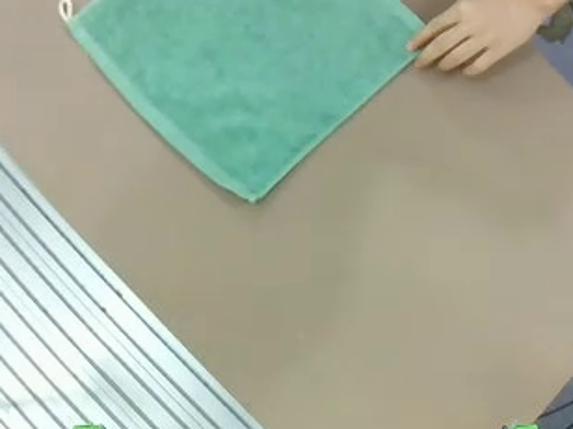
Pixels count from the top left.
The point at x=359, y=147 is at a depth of 80.8 cm.
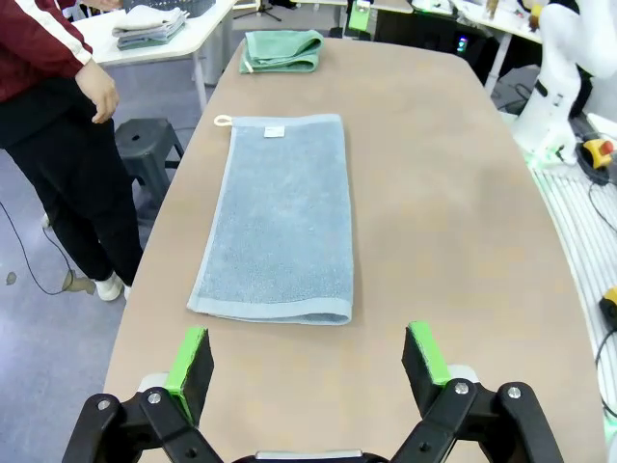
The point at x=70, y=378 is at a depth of 108.8 cm.
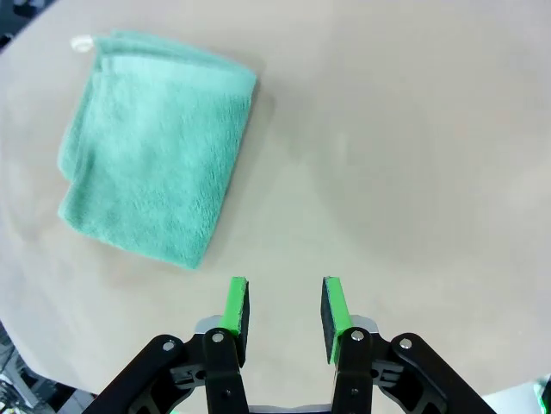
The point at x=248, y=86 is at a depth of 22.5 cm.
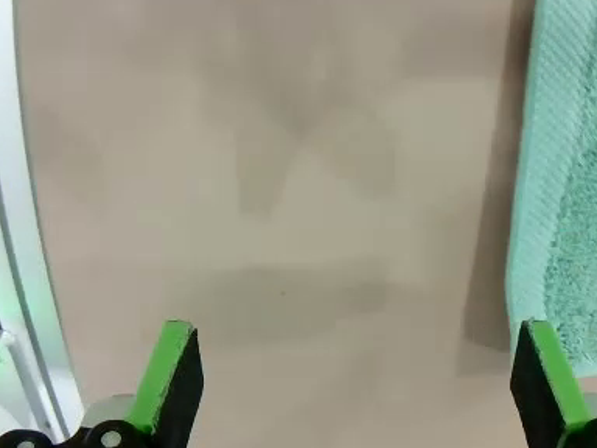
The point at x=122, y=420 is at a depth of 10.0 cm.
